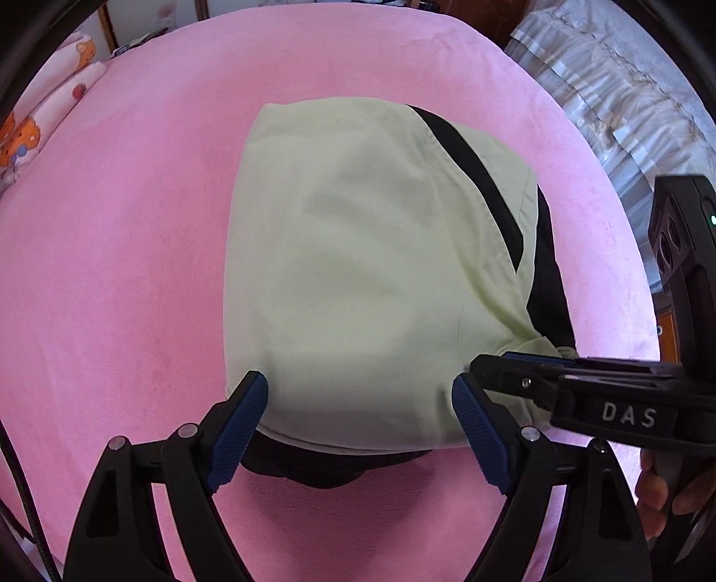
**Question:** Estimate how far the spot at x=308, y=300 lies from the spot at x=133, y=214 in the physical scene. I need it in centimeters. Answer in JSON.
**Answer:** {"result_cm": 24.2}

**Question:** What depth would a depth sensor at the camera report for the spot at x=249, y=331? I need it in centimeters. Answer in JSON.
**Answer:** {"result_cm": 12.1}

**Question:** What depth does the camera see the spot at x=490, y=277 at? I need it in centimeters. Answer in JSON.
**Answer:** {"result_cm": 15.6}

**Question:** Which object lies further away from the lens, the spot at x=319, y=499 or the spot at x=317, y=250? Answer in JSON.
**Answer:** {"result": "spot at x=319, y=499"}

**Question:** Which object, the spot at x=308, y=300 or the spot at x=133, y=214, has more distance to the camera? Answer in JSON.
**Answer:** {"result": "spot at x=133, y=214"}

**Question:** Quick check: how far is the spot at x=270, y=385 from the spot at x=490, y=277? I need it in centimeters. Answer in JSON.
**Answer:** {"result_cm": 13.8}

